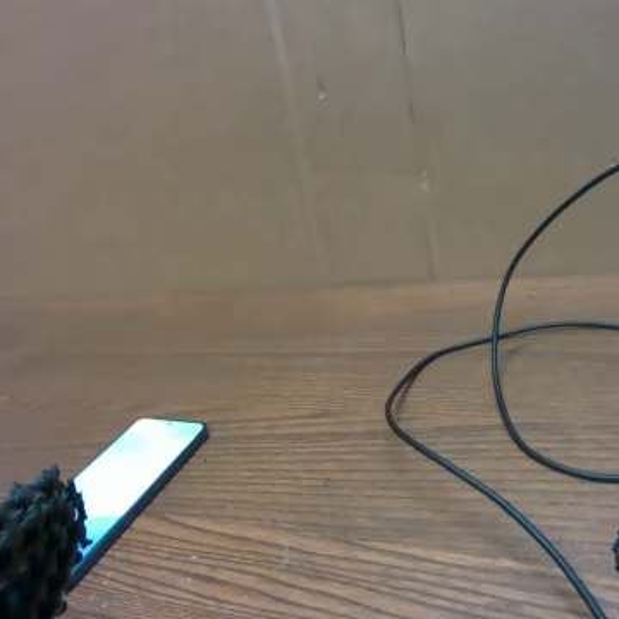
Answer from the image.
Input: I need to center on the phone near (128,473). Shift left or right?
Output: That's left.
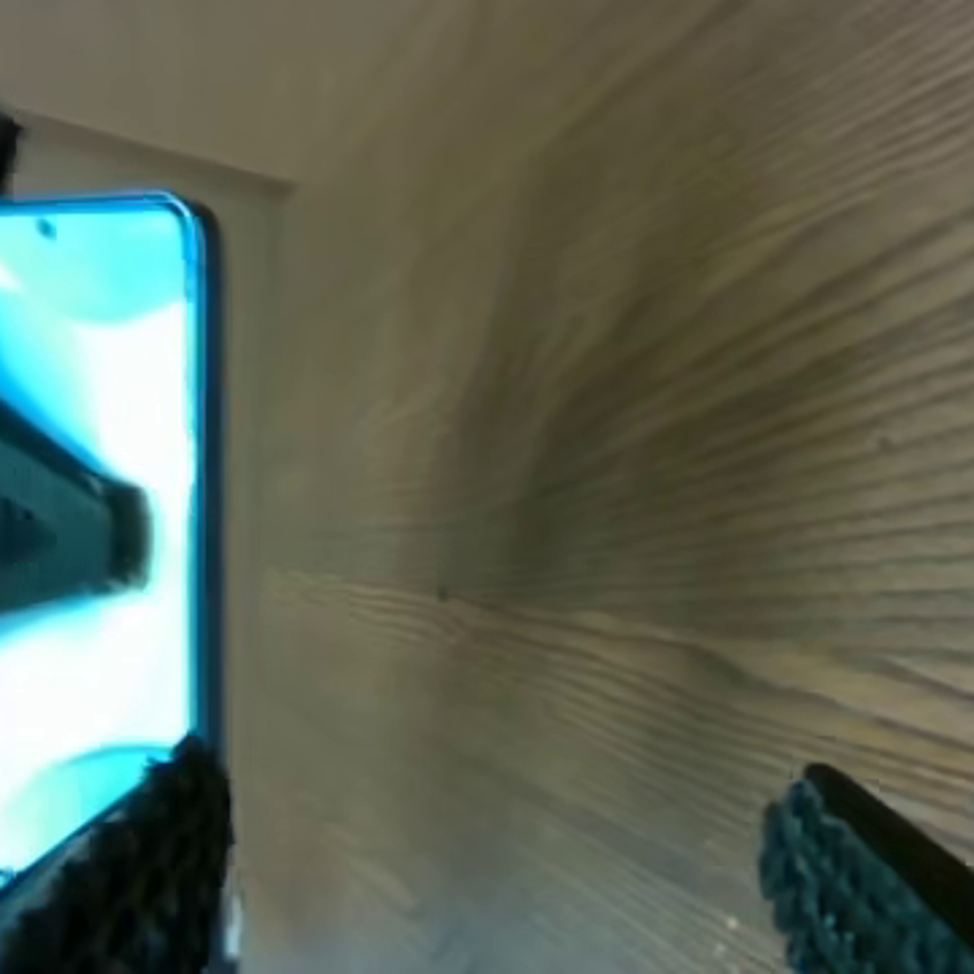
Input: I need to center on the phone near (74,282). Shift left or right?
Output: That's left.
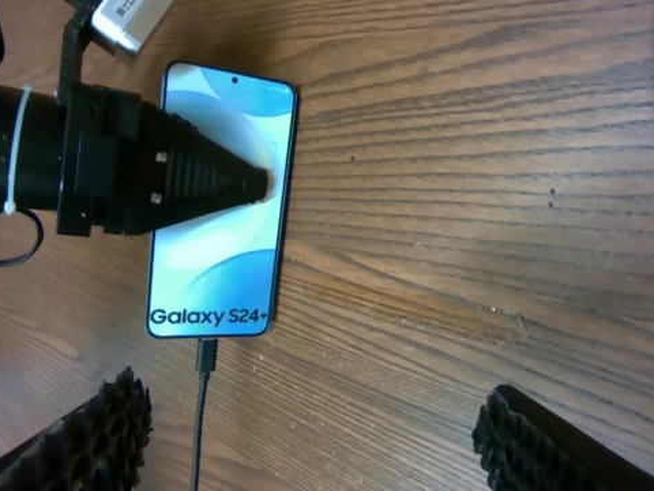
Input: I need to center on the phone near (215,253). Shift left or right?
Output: That's left.
